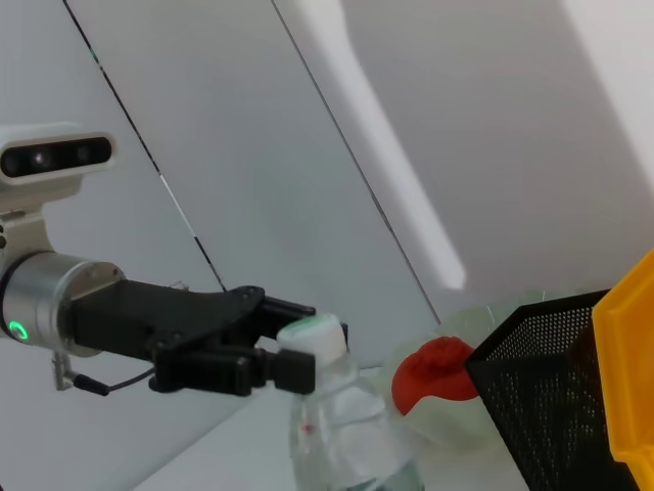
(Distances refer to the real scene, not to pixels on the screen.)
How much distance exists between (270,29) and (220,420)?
593 millimetres

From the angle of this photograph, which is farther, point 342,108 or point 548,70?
point 342,108

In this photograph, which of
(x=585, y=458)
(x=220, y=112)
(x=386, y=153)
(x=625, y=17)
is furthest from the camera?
(x=220, y=112)

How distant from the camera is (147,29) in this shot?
84.5 cm

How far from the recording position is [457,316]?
2.186 feet

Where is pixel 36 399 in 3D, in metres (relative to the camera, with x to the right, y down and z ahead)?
(-0.400, 0.205, 0.840)

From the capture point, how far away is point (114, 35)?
902 mm

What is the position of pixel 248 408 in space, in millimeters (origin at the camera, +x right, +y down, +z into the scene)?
(-133, 253, 971)

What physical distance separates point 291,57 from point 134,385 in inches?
20.72

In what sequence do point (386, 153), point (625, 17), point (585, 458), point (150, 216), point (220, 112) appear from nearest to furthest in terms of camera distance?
point (585, 458) < point (625, 17) < point (386, 153) < point (220, 112) < point (150, 216)

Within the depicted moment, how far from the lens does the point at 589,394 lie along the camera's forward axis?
1.049ft

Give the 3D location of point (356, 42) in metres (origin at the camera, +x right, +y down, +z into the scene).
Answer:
(0.022, -0.208, 0.633)

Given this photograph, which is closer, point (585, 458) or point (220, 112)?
point (585, 458)

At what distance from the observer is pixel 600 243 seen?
553 mm

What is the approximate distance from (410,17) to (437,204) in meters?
0.19

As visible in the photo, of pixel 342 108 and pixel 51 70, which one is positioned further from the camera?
pixel 51 70

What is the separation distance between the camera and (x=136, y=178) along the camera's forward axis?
3.115ft

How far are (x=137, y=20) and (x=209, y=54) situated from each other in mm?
146

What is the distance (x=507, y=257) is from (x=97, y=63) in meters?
0.69

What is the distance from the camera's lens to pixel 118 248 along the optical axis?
0.92 m

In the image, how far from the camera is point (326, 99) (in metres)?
0.69

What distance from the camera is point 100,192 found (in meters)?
0.92

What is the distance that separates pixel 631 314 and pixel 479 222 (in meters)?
0.32
